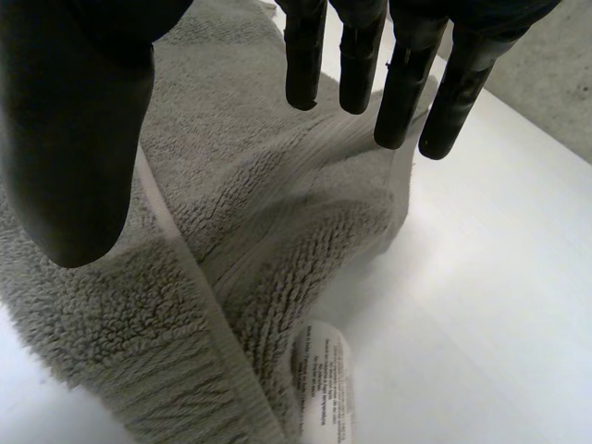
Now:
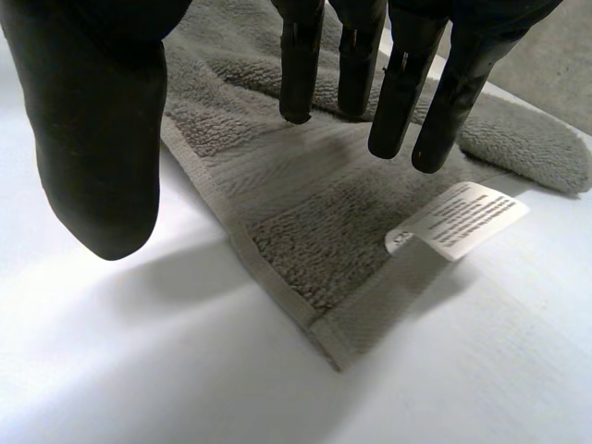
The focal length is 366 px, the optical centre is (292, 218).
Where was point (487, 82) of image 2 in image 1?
hidden
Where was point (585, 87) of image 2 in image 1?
[539, 81]
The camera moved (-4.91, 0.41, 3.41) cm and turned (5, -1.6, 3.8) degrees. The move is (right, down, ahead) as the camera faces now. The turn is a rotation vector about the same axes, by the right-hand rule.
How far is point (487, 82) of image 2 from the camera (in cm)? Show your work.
Match in image 1: hidden, so can't triangulate
Depth by eye ≈ 64.2 cm
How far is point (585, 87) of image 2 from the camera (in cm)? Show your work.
Match in image 1: (539, 81)
Lens distortion: small
Corrected for the turn = (539, 81) rotated by (-5, 1.6, -3.8) degrees = (538, 98)
Shift in x = 538 - 585 = -47 px
Pixels from centre = 538 - 292 = 246 px
Depth = (focal length × move right - pixels from centre × move ahead) / shift = (366 × (-4.91) - 246 × 3.41) / (-47) = (-1797.06 - 838.86) / (-47) = -2635.92 / (-47) = 56.1 cm
